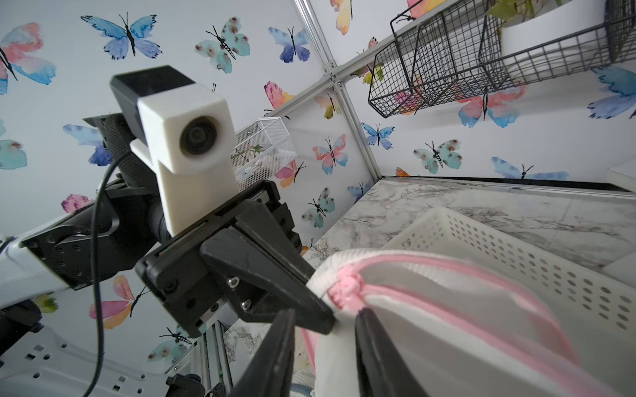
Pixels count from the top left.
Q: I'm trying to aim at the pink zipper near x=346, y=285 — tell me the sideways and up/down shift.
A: Right 12mm and up 10mm.
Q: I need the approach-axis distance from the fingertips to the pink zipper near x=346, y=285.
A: About 10mm.
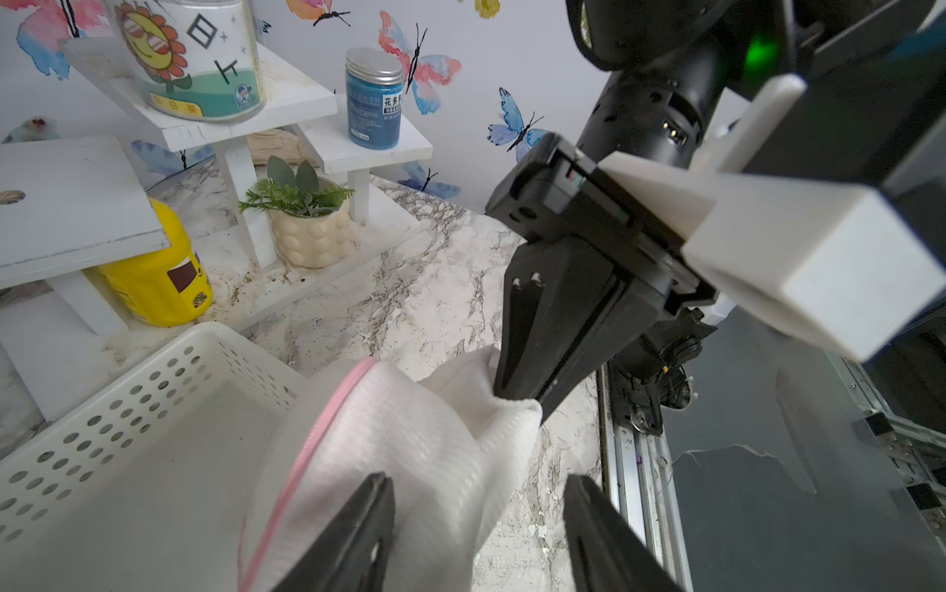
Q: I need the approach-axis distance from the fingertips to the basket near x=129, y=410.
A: About 146mm.
